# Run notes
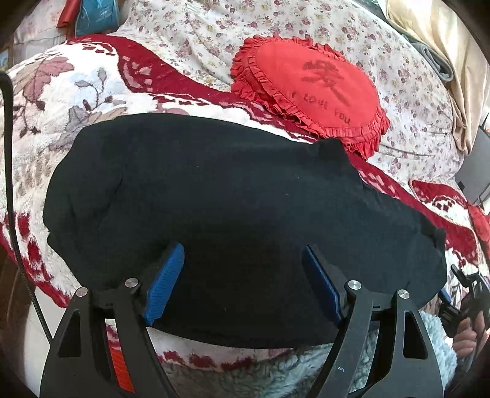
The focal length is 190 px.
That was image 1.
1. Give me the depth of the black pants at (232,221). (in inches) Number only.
5.1
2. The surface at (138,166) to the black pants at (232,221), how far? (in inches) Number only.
3.2
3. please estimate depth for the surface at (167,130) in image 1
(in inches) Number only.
5.8
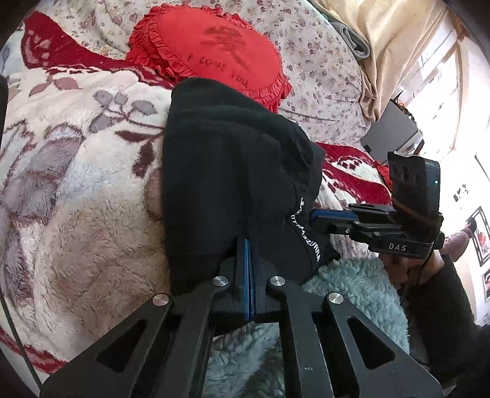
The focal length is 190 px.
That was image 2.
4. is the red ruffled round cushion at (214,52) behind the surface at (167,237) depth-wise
yes
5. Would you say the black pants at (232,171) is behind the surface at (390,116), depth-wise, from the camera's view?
no
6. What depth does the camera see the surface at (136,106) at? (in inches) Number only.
6.0
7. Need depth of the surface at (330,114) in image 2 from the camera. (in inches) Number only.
27.6
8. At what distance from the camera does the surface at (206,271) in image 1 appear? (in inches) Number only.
4.4
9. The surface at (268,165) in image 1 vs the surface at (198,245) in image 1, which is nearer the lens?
surface at (198,245) in image 1
